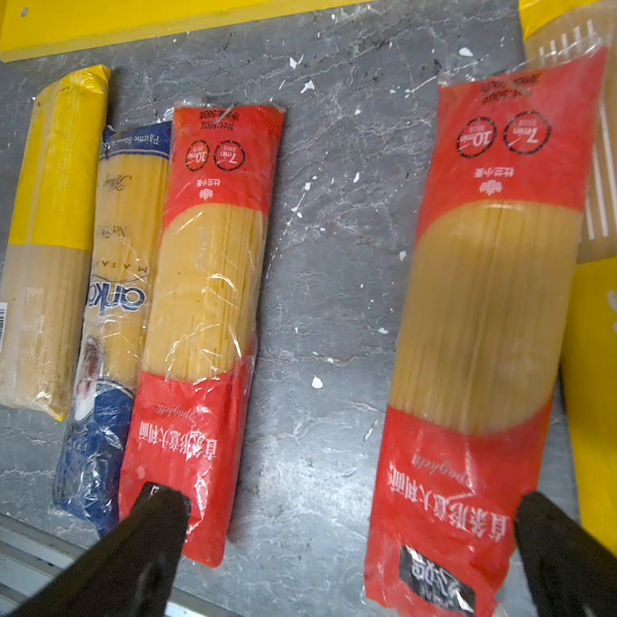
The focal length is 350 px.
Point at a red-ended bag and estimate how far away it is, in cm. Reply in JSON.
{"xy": [517, 125], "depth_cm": 17.3}
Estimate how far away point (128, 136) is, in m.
0.264
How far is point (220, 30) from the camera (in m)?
0.287
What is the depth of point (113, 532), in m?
0.071
